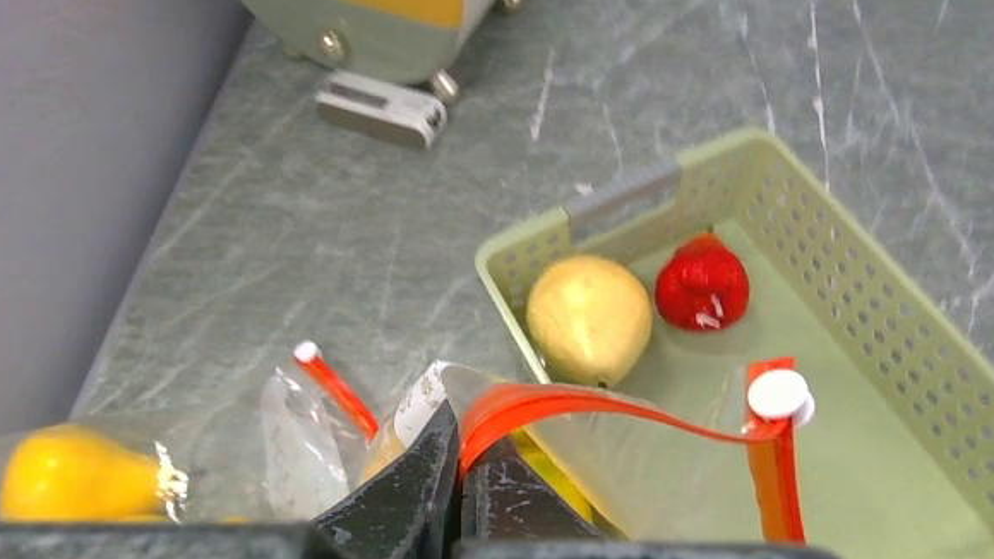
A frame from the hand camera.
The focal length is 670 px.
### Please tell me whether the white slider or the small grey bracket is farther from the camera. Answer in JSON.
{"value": "small grey bracket"}

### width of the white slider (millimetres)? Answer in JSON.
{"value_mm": 16}

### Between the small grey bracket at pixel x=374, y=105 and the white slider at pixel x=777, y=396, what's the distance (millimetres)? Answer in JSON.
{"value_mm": 438}

